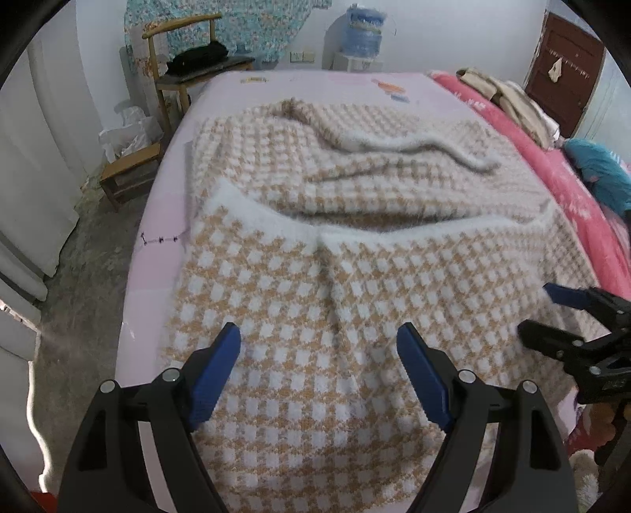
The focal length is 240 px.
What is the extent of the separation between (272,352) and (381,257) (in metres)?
0.082

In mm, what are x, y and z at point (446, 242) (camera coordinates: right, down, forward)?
(88, -16, 145)

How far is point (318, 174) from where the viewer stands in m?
0.166

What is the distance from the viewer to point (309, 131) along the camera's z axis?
7.92 inches

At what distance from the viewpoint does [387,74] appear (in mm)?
454

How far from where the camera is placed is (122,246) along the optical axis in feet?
2.245

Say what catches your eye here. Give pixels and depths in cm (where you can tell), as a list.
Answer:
- white hem band (394,233)
- large tan-and-white checked knit garment (355,276): 13.6 cm
- low stool (129,166): 65.8 cm
- red blanket (552,169)
- white-cuffed sleeve (414,142): 18.3 cm
- wooden chair (185,75)

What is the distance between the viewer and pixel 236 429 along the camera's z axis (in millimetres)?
91

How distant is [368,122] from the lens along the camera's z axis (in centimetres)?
20.8

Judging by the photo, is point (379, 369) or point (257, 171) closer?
point (379, 369)

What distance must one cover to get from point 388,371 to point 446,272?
7.2cm

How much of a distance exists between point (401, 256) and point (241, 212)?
0.100m

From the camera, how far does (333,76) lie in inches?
16.15

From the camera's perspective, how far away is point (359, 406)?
100 millimetres

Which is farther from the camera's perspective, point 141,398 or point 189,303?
point 189,303

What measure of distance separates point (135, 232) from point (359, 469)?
96.4 cm

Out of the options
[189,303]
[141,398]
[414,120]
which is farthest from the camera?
[414,120]

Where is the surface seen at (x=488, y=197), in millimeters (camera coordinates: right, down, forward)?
(153, -61, 170)
